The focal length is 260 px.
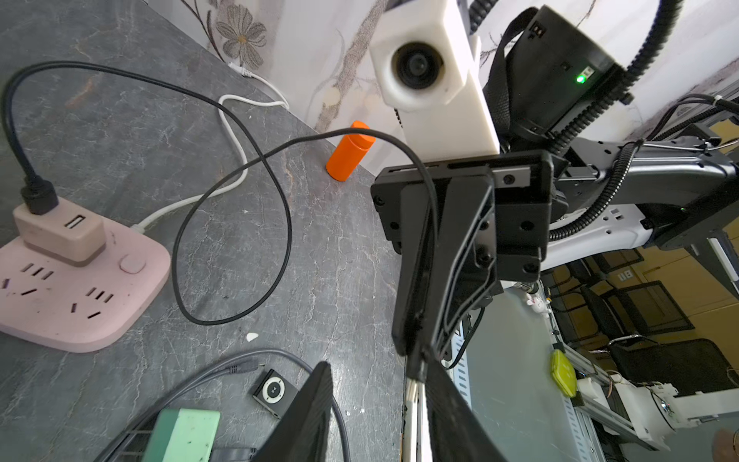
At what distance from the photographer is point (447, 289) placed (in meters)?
0.104

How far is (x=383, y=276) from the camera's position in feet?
1.591

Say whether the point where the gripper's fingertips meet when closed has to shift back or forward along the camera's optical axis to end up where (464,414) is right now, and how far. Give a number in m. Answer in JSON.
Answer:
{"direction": "back", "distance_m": 0.037}

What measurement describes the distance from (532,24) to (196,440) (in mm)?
377

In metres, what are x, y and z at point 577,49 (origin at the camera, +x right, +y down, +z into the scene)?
(0.113, -0.094, 0.145)

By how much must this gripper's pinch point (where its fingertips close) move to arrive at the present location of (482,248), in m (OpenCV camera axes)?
(0.053, -0.041, 0.034)

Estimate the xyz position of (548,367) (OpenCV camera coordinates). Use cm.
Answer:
(44.6, 33.8, 66.7)

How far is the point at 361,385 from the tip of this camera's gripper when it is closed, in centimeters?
29.3

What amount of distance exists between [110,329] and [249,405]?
0.138 m

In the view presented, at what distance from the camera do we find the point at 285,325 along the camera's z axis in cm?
32.7

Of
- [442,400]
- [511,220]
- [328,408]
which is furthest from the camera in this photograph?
[511,220]

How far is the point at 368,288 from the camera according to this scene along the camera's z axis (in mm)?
447

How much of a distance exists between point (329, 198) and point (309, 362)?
28.0cm

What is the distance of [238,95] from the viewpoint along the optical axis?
0.502 m

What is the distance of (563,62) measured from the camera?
15.0 cm

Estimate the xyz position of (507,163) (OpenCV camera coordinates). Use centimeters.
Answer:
(6.7, -3.1, 13.2)

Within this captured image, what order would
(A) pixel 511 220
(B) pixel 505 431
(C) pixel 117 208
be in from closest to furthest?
(A) pixel 511 220
(C) pixel 117 208
(B) pixel 505 431

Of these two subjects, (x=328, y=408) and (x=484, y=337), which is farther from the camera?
(x=484, y=337)

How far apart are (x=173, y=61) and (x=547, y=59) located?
567 millimetres

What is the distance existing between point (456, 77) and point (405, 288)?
0.081 meters

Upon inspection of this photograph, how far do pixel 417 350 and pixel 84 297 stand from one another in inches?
11.01

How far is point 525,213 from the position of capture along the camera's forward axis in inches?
5.29

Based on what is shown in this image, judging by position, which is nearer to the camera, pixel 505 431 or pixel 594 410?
pixel 505 431

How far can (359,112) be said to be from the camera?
64.0 cm

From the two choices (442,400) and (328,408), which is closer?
(442,400)

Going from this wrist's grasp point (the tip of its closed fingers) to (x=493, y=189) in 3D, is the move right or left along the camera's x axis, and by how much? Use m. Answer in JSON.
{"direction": "right", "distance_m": 0.055}

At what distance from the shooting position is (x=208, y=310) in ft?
0.938
